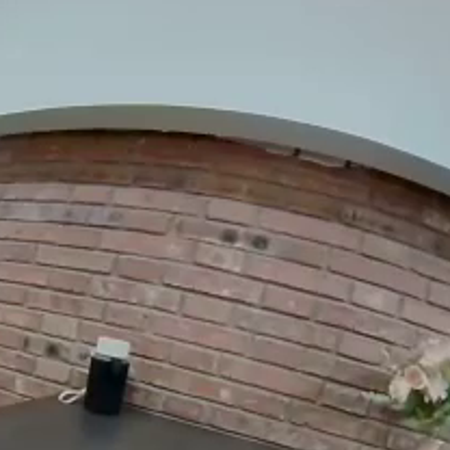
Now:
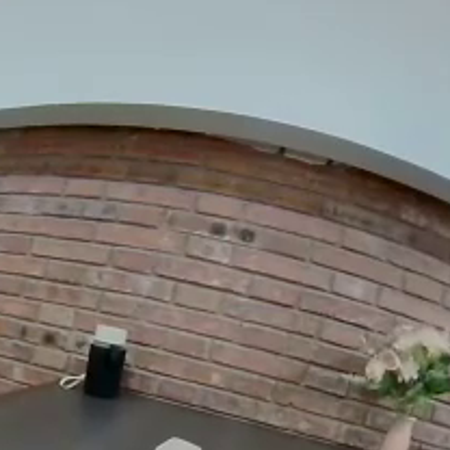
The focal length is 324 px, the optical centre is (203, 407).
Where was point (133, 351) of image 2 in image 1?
[137, 365]
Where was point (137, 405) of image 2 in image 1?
[139, 423]
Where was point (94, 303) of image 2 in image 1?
[98, 314]
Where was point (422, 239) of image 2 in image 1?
[447, 245]
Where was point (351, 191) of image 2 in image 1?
[371, 194]
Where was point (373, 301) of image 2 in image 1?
[395, 313]
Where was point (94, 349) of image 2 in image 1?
[95, 362]
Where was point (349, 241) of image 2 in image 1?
[369, 247]
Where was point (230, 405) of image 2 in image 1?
[239, 424]
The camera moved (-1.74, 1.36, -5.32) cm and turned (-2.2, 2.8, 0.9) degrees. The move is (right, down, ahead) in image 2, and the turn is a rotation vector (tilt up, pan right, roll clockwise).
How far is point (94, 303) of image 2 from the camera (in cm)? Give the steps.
Match in image 1: (98, 314)
Lens distortion: too large to triangulate
Depth by eye ≈ 79.8 cm
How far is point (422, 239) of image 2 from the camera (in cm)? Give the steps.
Match in image 1: (447, 245)
Lens distortion: too large to triangulate
Depth by eye ≈ 67.6 cm
